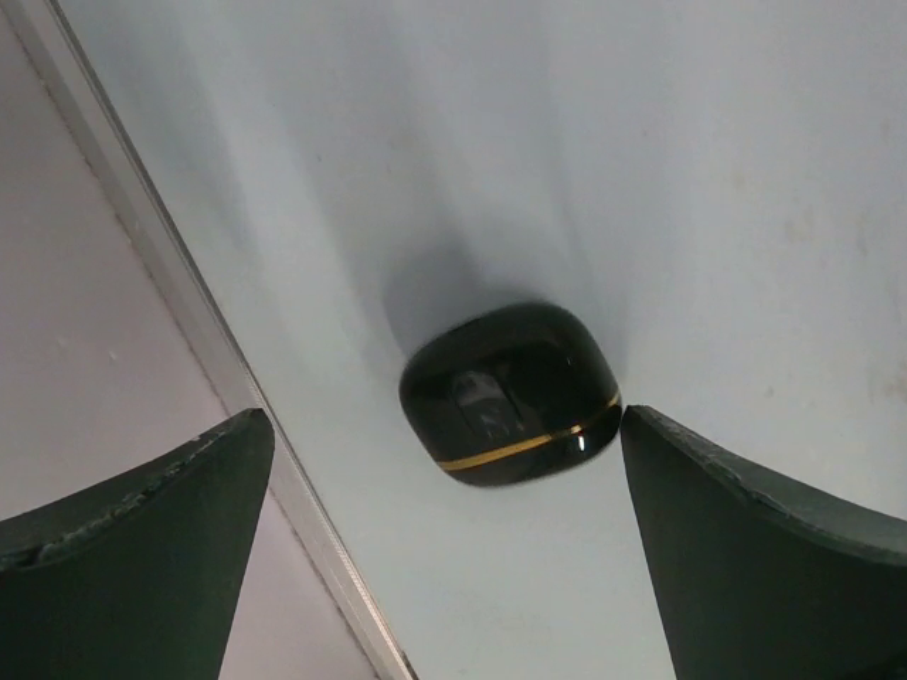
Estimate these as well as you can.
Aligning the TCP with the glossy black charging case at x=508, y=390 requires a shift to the right.
